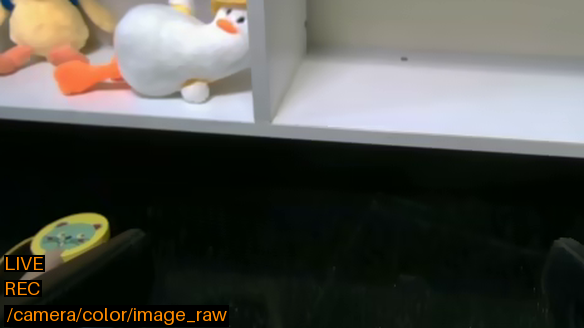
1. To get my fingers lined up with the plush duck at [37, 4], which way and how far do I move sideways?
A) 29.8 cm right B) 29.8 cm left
B) 29.8 cm left
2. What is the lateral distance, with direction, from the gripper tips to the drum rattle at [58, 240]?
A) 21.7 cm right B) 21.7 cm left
B) 21.7 cm left
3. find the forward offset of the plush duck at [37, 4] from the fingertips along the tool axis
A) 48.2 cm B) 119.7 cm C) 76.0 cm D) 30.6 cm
D) 30.6 cm
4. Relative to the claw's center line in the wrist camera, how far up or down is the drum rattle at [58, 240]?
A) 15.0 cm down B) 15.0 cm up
A) 15.0 cm down
